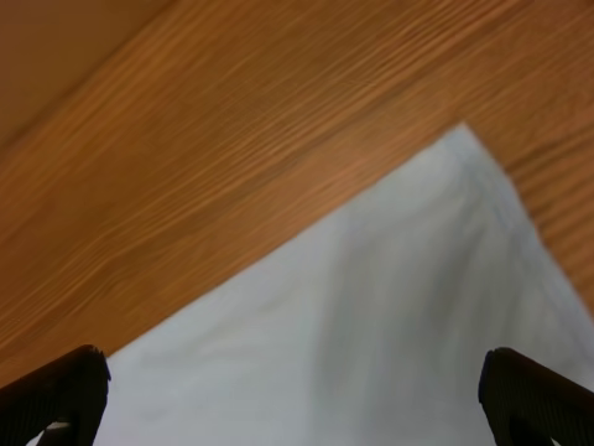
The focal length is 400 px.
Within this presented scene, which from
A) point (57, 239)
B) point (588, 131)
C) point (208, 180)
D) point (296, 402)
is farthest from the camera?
point (57, 239)

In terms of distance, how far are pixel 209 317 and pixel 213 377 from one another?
0.045 m

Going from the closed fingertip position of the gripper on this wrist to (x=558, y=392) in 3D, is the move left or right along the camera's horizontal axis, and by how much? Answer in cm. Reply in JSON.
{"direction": "right", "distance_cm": 4.7}

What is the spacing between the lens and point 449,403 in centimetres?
25.7

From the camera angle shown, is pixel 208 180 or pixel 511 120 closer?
pixel 511 120

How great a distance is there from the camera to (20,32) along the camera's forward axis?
284 millimetres

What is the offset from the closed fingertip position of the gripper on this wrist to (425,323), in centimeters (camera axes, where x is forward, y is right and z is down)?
(17.0, 8.5, 3.2)

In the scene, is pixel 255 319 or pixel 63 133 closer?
pixel 255 319

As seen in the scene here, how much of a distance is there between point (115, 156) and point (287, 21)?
18.3 cm

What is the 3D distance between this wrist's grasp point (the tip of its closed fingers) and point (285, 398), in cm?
21.5

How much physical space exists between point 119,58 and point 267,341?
0.895 feet

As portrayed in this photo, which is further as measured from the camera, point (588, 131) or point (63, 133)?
point (63, 133)

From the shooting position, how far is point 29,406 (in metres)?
0.068

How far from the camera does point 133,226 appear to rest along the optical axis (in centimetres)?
33.6

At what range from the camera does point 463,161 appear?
0.264m

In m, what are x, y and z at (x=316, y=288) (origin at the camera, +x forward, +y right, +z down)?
(0.288, 0.014, 0.046)

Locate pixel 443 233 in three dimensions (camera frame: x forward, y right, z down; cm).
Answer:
(26.5, 9.6, 0.7)

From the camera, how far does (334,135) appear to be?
0.952 ft

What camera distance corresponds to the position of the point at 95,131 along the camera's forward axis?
13.91 inches

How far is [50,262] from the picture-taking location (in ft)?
1.181

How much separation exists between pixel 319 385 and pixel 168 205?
182 millimetres

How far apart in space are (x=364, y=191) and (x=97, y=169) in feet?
0.772

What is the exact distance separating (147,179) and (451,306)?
25.4 cm

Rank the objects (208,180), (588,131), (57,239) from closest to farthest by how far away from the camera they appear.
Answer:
(588,131), (208,180), (57,239)

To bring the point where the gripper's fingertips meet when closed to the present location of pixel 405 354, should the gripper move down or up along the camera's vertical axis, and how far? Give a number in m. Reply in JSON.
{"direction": "down", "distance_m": 0.053}

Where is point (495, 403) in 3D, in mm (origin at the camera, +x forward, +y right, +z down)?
(89, 44, 40)

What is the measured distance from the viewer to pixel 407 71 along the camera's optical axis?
0.277m
